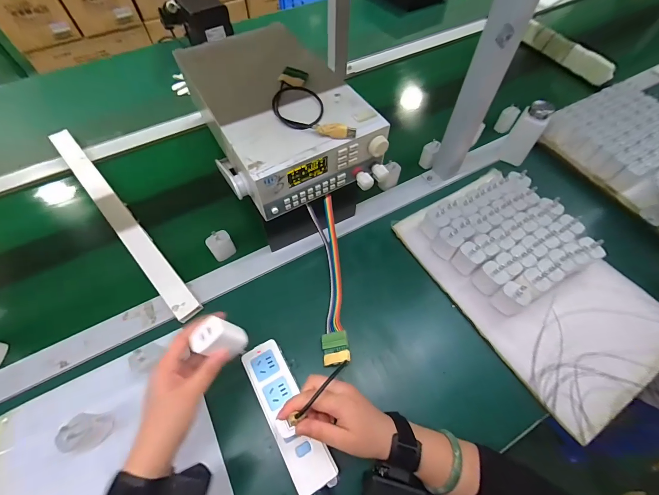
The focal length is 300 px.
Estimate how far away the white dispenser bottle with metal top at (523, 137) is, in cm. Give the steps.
Edge pixels: (546, 101), (506, 163)
Real span: about 15.3 cm
Apparent span = sqrt((546 - 506)^2 + (163 - 101)^2) = 74 px
Distance from the camera = focal length * real span / apparent span = 300 * 15.3 / 74 = 62.0 cm
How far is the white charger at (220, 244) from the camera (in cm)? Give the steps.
Edge pixels: (212, 232), (230, 257)
Real span: about 5.6 cm
Apparent span = sqrt((230 - 212)^2 + (257 - 232)^2) = 31 px
Distance from the camera = focal length * real span / apparent span = 300 * 5.6 / 31 = 54.2 cm
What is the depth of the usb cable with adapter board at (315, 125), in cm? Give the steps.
Edge pixels: (286, 67), (349, 138)
Real span: about 14.0 cm
Apparent span = sqrt((349 - 286)^2 + (138 - 67)^2) = 95 px
Distance from the camera = focal length * real span / apparent span = 300 * 14.0 / 95 = 44.2 cm
